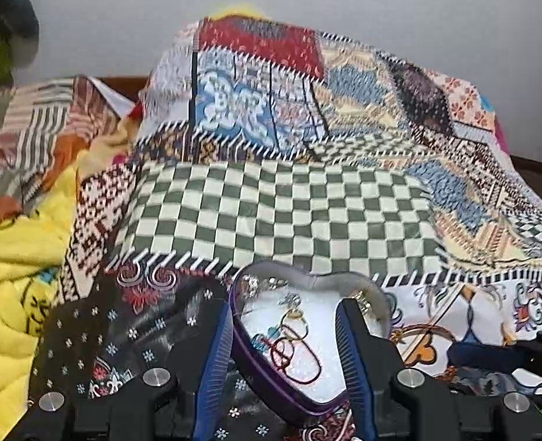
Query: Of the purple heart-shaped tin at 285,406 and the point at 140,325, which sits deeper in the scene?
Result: The point at 140,325.
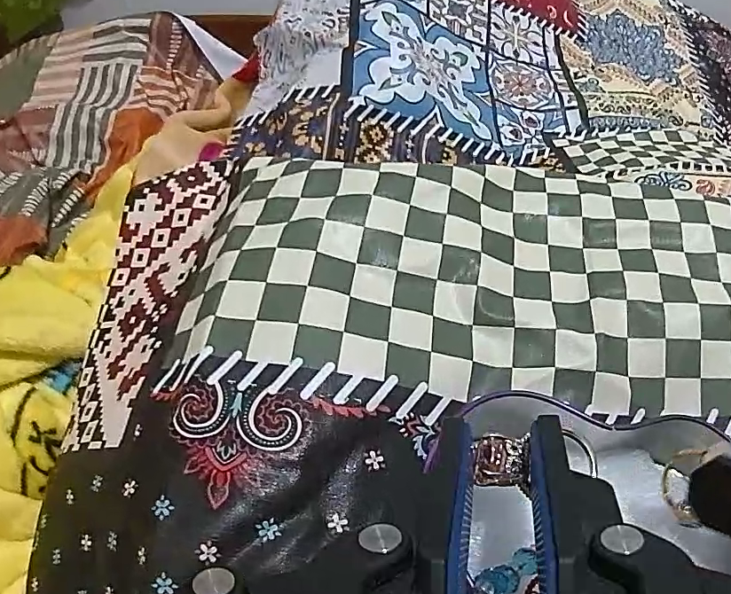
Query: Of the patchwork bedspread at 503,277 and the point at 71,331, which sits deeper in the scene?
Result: The point at 71,331.
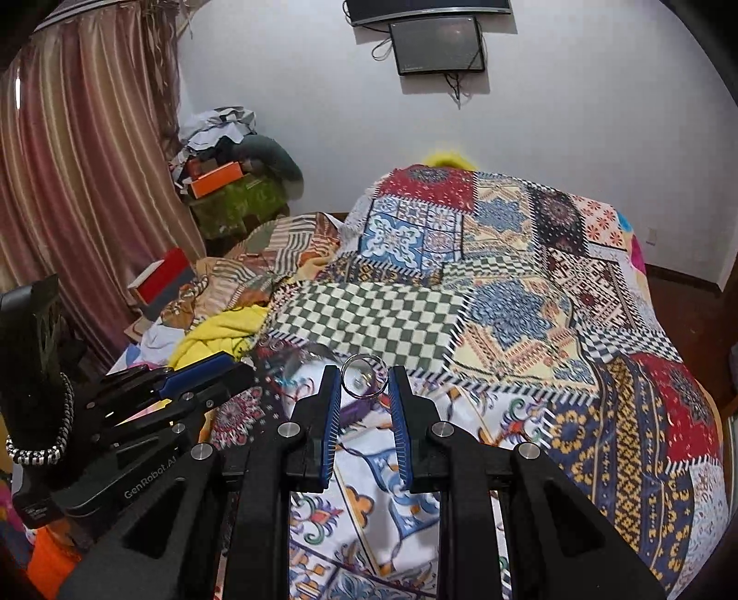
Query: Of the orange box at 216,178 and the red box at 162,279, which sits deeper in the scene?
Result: The orange box.
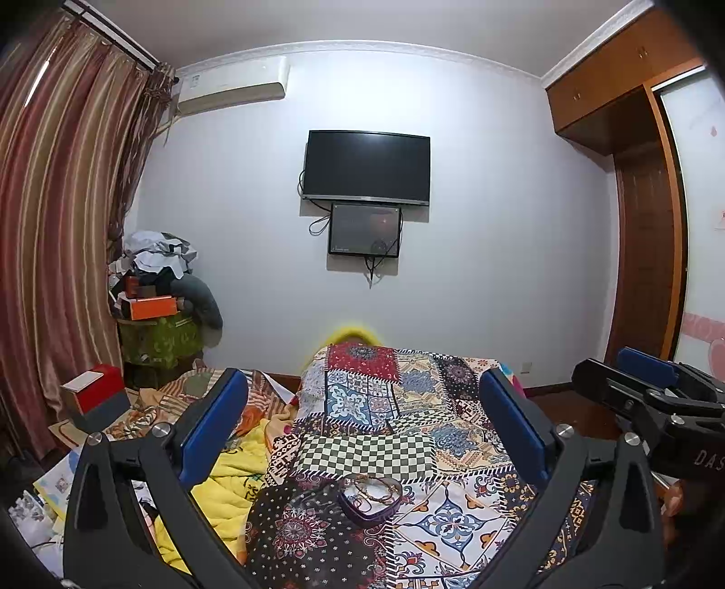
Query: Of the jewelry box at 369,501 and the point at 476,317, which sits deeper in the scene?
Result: The point at 476,317.
